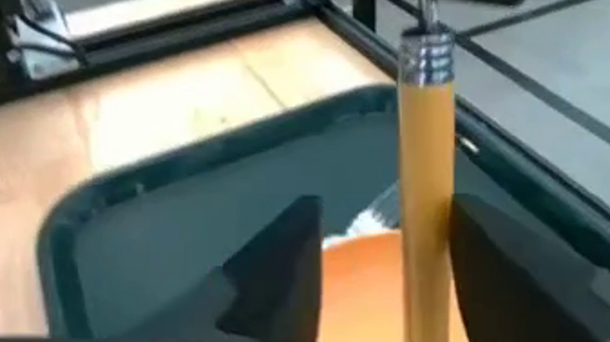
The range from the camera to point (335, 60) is 63.9 centimetres.
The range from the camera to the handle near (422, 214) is 11.6 centimetres.
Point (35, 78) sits 61.4 centimetres from the camera.
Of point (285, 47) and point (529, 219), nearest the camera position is point (529, 219).
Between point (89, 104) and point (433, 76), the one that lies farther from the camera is point (89, 104).
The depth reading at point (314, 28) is 70.6 centimetres.
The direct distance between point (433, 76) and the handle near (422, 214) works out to 2.8 centimetres.
